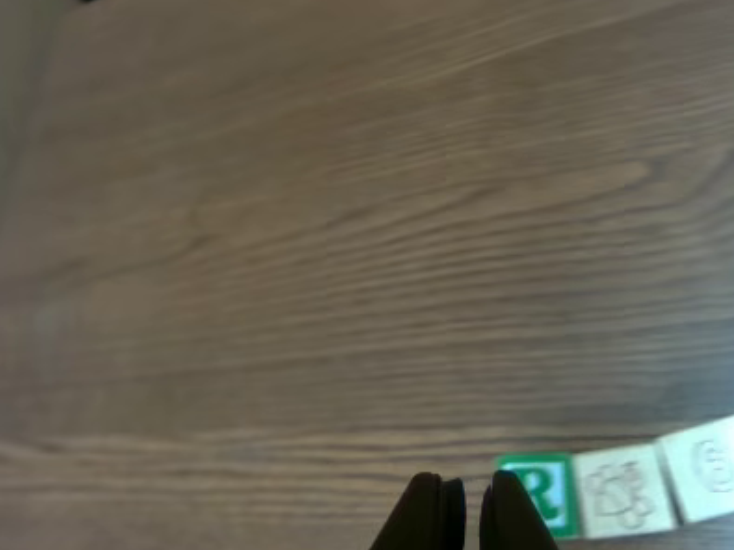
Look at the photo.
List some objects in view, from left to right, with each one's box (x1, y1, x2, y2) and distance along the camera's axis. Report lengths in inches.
1. green letter block: [496, 453, 580, 539]; 8.8 in
2. white letter block: [572, 444, 676, 539]; 8.4 in

